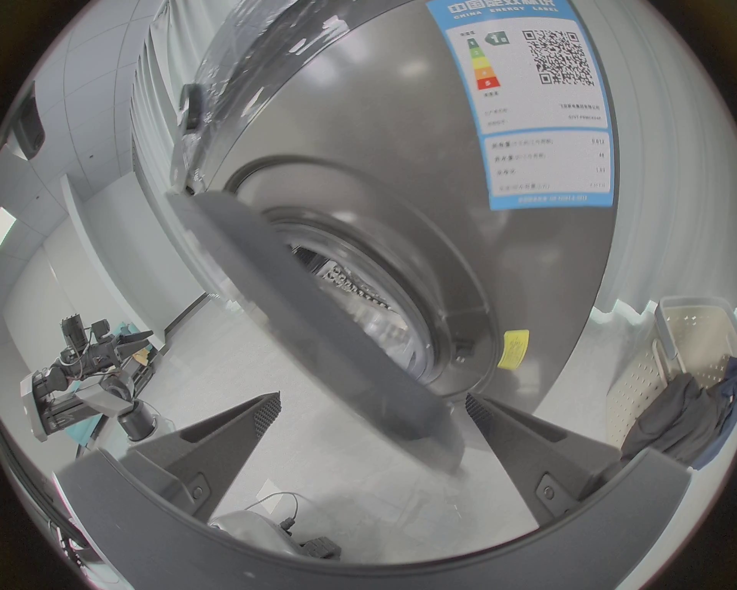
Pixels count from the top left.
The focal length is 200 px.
Can you measure the spot at pixel (x=430, y=287) to the spot at pixel (x=453, y=208) (millimeters)?
Approximately 68mm
Tell me how much more distant the spot at pixel (x=453, y=208) is than the spot at pixel (x=470, y=137). Answer in millimeters.
Approximately 28mm
What is the range offset of the spot at pixel (x=423, y=367) behind the spot at pixel (x=286, y=184) (millimeters)?
Approximately 83mm
